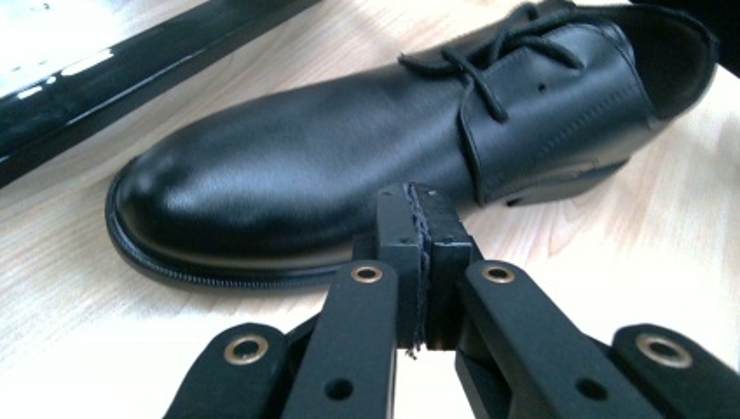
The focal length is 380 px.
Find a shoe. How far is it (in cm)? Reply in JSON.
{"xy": [507, 117], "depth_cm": 15.6}
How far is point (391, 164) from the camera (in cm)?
14.1
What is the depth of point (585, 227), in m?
0.238
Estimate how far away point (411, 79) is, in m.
0.160
